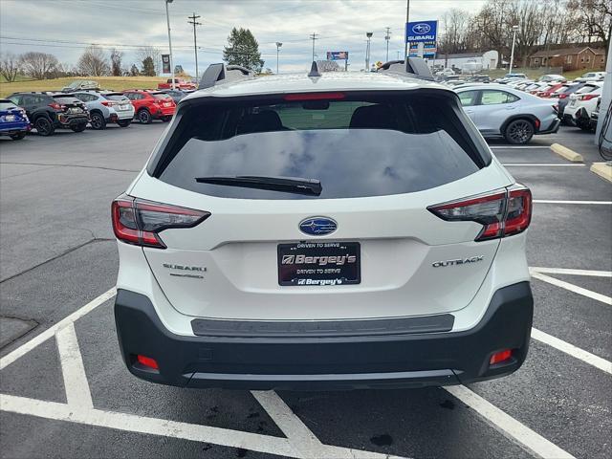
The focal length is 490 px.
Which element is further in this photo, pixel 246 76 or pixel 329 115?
pixel 246 76

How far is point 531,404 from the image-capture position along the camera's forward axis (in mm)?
2982

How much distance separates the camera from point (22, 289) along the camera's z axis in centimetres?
496

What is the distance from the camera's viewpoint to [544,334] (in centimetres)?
381

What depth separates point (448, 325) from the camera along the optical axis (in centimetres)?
217

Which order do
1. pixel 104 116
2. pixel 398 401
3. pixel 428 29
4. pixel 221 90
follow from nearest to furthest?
pixel 221 90
pixel 398 401
pixel 104 116
pixel 428 29

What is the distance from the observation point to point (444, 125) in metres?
2.40

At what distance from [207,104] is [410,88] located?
0.98m

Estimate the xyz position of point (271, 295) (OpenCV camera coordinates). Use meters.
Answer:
(-0.15, 0.29, 2.17)

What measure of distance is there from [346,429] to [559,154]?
1282 cm

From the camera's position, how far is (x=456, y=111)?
2.42 metres

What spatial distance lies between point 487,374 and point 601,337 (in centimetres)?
207

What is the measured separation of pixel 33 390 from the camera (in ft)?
10.7

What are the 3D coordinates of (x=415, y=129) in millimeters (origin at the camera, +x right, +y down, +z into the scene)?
(533, -486, 2393)

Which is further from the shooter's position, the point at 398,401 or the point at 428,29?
the point at 428,29

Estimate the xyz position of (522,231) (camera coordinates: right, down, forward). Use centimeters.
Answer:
(100, 1, 227)

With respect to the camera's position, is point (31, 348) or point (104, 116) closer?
point (31, 348)

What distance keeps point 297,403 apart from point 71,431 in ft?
4.34

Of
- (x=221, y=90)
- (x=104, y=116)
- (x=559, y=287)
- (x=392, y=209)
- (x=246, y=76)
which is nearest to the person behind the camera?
(x=392, y=209)

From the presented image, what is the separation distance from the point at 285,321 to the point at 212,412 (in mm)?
1156

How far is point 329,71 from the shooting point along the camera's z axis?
3932 mm

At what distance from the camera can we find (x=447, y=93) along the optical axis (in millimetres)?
2359

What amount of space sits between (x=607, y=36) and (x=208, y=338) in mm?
93879
